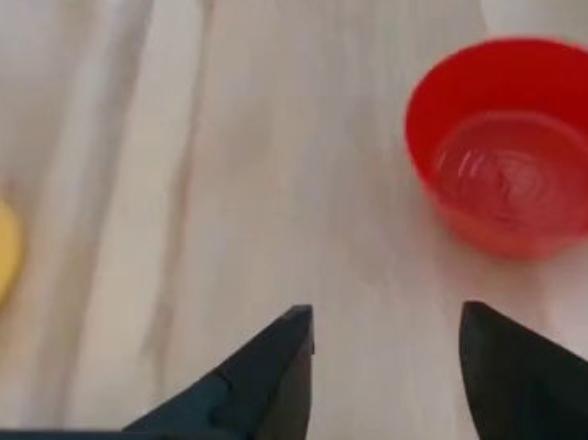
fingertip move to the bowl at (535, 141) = right: 10 centimetres, up: 0 centimetres, forward: 19 centimetres
